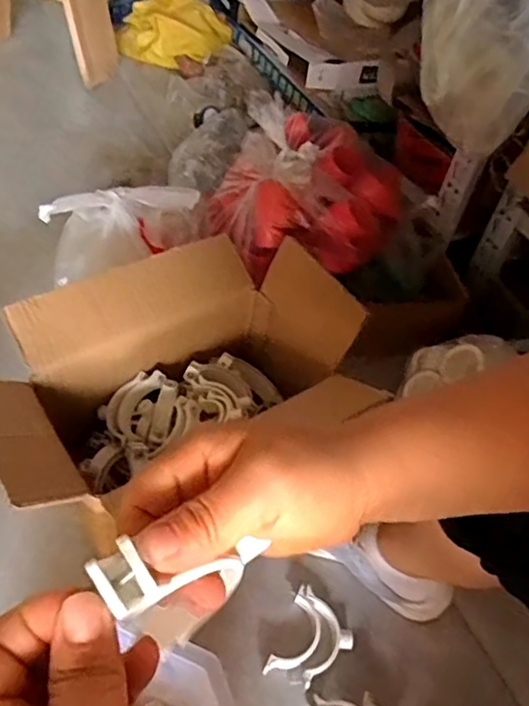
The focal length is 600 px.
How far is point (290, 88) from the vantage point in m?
1.39

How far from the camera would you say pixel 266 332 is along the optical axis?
85.5 cm

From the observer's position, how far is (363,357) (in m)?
1.00

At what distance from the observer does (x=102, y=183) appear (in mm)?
1240

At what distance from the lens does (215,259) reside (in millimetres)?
776

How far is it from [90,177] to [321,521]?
115.2 centimetres

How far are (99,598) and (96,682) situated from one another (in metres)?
0.03

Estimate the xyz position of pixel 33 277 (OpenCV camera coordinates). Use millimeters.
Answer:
(-407, -133, 1047)

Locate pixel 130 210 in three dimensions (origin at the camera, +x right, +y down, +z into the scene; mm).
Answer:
(-206, -220, 912)

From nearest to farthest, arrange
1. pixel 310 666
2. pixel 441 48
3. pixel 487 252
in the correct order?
pixel 310 666 → pixel 441 48 → pixel 487 252

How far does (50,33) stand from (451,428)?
178.1 centimetres

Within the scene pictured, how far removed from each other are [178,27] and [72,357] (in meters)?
1.19

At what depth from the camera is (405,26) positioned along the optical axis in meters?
1.21

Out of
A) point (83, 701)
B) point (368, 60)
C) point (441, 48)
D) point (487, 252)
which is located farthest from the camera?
point (368, 60)

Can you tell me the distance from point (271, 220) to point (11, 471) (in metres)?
0.51

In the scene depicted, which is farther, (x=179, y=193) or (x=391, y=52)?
(x=391, y=52)

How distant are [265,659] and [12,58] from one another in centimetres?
154.4

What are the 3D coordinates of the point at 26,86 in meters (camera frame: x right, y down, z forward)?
(-0.591, -0.664, 1.456)

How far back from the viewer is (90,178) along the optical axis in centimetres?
123.3

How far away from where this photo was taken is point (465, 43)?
77.3 cm

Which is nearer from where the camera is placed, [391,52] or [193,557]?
[193,557]

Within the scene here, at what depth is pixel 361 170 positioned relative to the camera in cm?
93.8

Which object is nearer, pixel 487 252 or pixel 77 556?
pixel 77 556
